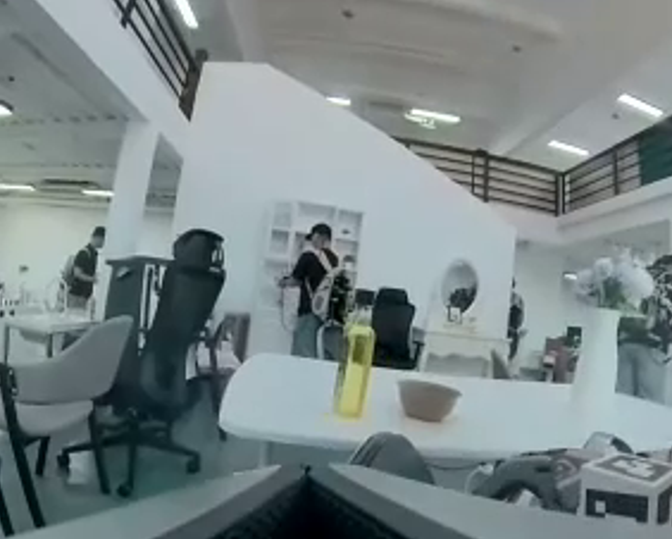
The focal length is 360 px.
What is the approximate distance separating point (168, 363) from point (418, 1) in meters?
6.293

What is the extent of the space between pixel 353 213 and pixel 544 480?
347.0 centimetres

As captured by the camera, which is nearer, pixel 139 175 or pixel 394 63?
pixel 139 175

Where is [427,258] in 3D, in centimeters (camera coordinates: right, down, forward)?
(96.6, -11.7, 375.8)

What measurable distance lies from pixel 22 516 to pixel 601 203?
19.860 ft

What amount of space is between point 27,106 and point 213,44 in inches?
141.61

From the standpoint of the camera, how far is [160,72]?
3153mm

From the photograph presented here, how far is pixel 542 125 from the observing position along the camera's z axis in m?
6.256

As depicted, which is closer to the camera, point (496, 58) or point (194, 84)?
point (194, 84)

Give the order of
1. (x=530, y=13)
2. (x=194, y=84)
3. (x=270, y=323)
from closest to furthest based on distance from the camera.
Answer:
(x=270, y=323) < (x=194, y=84) < (x=530, y=13)

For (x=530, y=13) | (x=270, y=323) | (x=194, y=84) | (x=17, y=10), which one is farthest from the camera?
(x=530, y=13)

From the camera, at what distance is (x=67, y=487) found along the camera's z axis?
1057 millimetres

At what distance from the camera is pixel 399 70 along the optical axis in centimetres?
668.5

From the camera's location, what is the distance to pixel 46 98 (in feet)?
8.775

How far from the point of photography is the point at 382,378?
88.4 centimetres

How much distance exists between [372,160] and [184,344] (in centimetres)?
298.2

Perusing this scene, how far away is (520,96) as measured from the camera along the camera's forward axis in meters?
6.588

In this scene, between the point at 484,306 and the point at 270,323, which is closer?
the point at 270,323

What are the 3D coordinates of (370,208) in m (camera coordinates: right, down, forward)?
(0.360, -0.628, 3.690)

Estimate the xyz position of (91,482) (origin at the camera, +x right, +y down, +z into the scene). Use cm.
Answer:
(-100.1, 89.0, 114.2)

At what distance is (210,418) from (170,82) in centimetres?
341.0

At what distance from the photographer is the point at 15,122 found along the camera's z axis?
304.9cm

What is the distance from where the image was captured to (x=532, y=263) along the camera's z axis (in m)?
6.369
